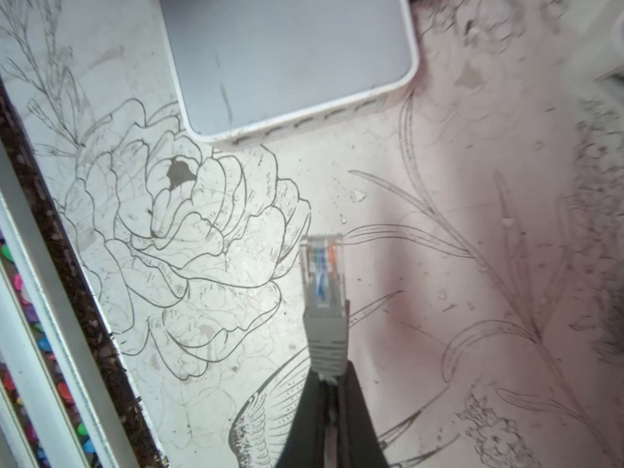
What's the z-distance of the grey plug at (323, 284) from the camera?
Roughly 7.5 cm
In this photo, does the spot at (314, 294) lie less than 13 cm from the point the shot was taken from? (yes/no)
Yes
Estimate how far the spot at (195, 323) lies from the grey plug at (323, 284) in the physical scene.
Roughly 10.5 cm
Along the viewing direction, how far away is the spot at (195, 323)?
Roughly 14.9 cm
Is the spot at (93, 413) more remote from the camera than the spot at (370, 238)? (yes/no)
Yes
Check which of the spot at (159, 360) and the spot at (566, 80) is farther from the camera.
The spot at (159, 360)
From this vantage point, how far off is the spot at (77, 180)?
Roughly 15.1 cm
